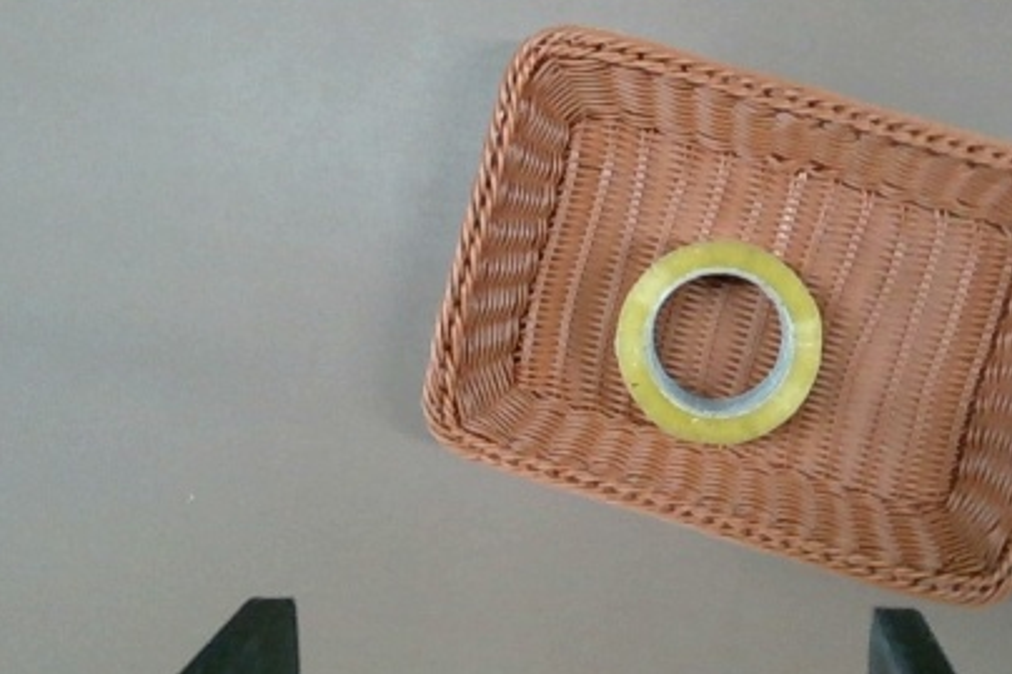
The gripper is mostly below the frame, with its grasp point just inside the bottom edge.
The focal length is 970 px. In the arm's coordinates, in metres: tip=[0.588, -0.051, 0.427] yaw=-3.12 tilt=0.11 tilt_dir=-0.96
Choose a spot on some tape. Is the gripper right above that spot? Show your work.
Tape: at (697, 419)
Going straight down, the gripper lands at: (675, 404)
Offset right in the picture ≈ 0.014 m
Offset up in the picture ≈ -0.009 m
Picture right, in the arm's axes = (cos(yaw), sin(yaw)) = (cos(-3.12), sin(-3.12)) = (-1.000, -0.022)
Picture up, in the arm's axes = (-sin(yaw), cos(yaw)) = (0.022, -1.000)
Move = offset right · picture right + offset up · picture up = 0.014 · (-1.000, -0.022) + (-0.009) · (0.022, -1.000) = (-0.014, 0.009) m
Target = tip + move = (0.588, -0.051) + (-0.014, 0.009) = (0.574, -0.042) m
Length of the move = √((-0.014)² + 0.009²) = 0.017 m
Lined up (within 0.02 m)? 0.017 < 0.02, so yes
